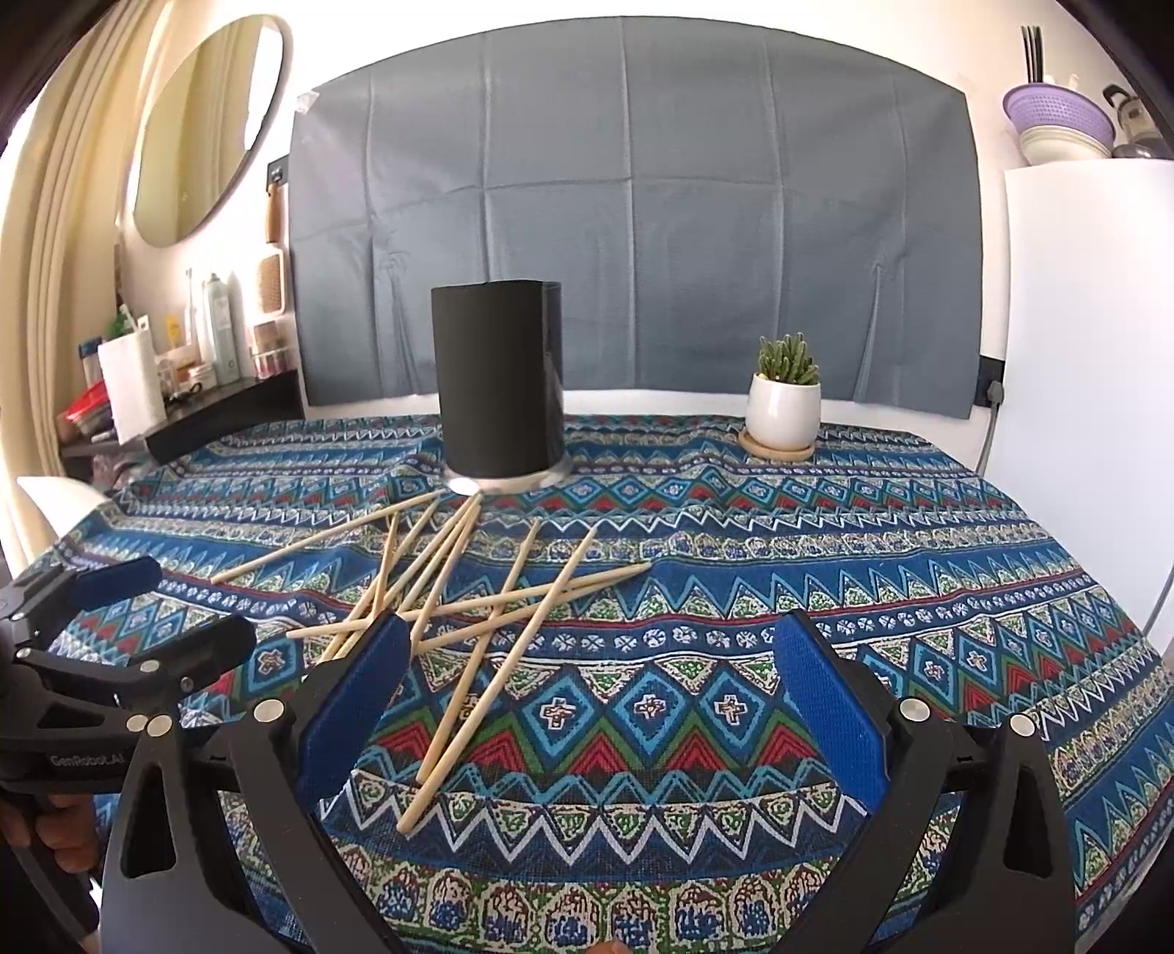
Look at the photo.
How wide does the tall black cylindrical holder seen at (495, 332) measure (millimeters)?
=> 99 mm
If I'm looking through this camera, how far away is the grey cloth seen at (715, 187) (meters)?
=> 0.496 m
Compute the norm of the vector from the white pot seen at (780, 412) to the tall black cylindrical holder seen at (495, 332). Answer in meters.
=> 0.270 m
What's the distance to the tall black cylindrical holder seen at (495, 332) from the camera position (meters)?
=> 0.308 m
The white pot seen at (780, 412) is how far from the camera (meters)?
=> 0.400 m
